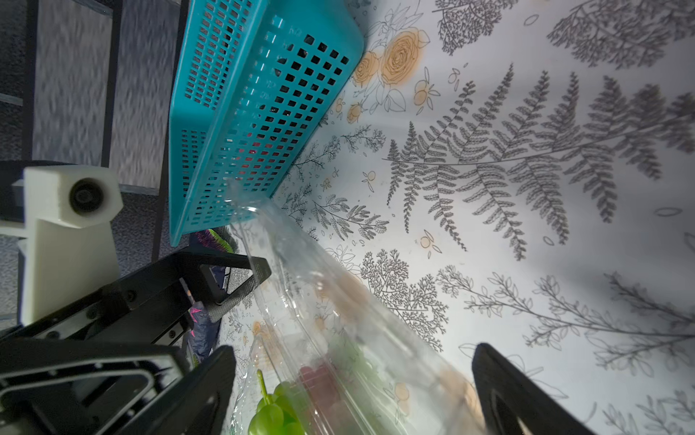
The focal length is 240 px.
remaining stroke from the jaw tips to the teal basket seen at (271,56) - 151 mm
sideways offset of the teal basket seen at (271,56) from fingertips - Left by 61 mm
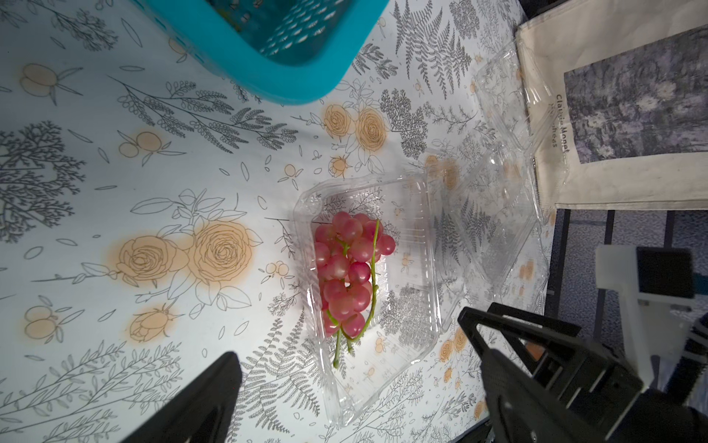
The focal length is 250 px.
remaining stroke from the jaw tips to the teal basket seen at (306,31) - 96 mm
sideways offset of the teal basket seen at (306,31) from fingertips - Left by 27 mm
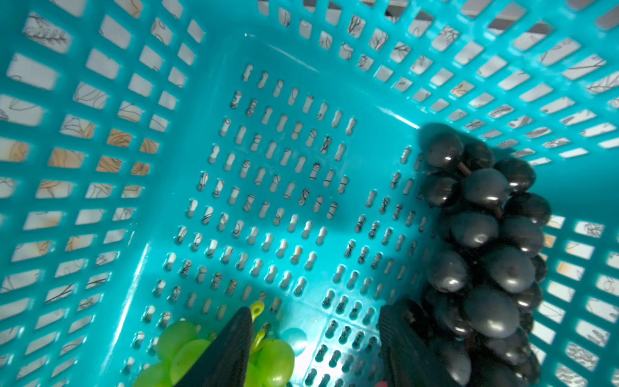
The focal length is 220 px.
remaining stroke from the jaw tips to the teal basket seen at (211,162) - 51 mm
sideways offset of the teal basket seen at (211,162) from fingertips - Left by 55 mm
